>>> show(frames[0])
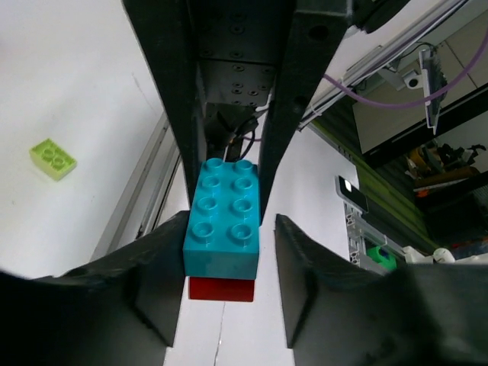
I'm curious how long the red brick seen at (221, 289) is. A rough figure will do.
3 cm.
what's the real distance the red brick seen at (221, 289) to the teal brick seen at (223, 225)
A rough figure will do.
3 cm.
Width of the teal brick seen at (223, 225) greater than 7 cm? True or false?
False.
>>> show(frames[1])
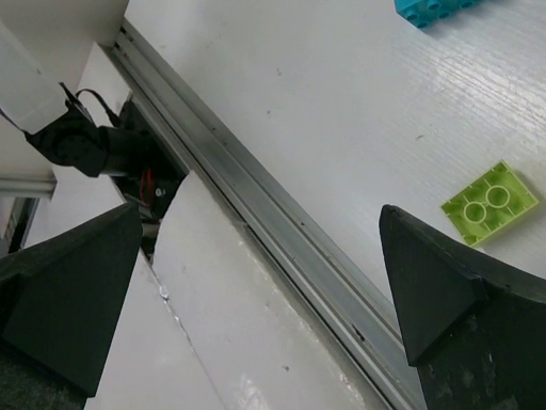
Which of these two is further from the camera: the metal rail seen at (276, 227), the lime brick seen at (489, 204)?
The metal rail.
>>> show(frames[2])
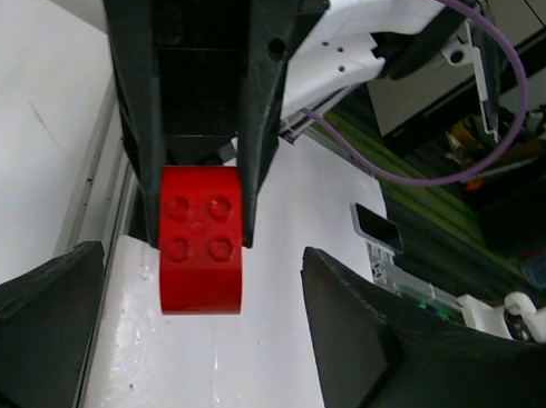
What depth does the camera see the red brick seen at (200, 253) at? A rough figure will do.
17 cm.
